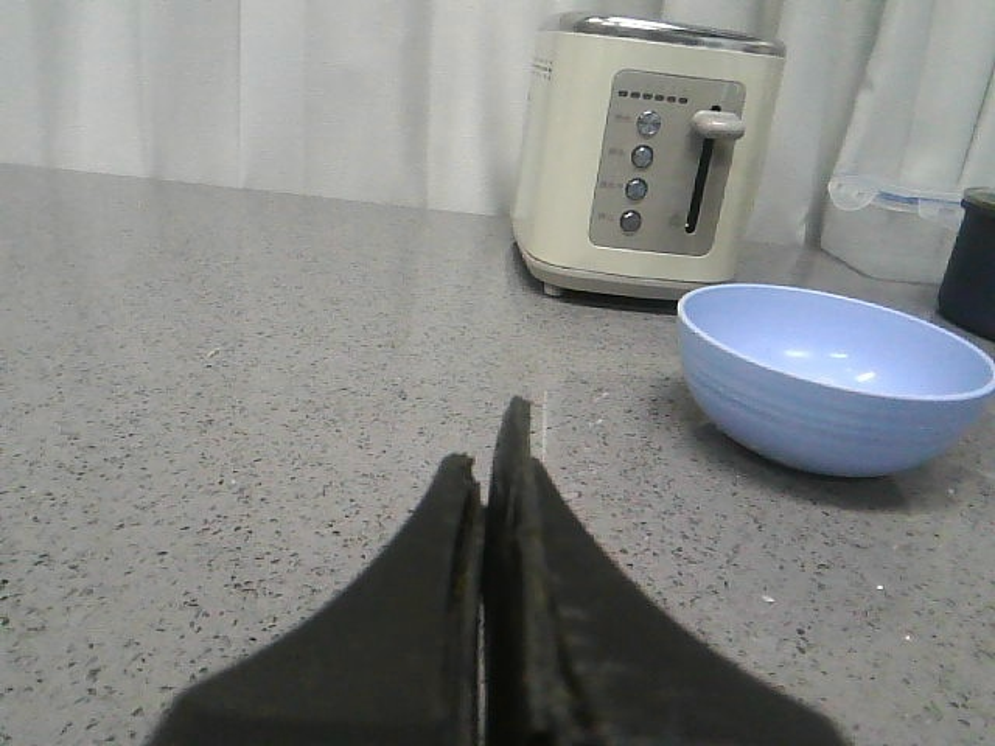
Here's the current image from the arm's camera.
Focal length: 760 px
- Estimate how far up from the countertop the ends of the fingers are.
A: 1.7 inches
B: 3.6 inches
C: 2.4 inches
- B: 3.6 inches
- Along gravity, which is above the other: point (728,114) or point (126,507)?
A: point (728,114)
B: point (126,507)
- A: point (728,114)
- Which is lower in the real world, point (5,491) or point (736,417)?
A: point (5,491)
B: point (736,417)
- A: point (5,491)
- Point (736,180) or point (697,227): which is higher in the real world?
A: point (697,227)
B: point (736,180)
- B: point (736,180)
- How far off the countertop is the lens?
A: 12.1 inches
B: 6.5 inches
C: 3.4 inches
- B: 6.5 inches
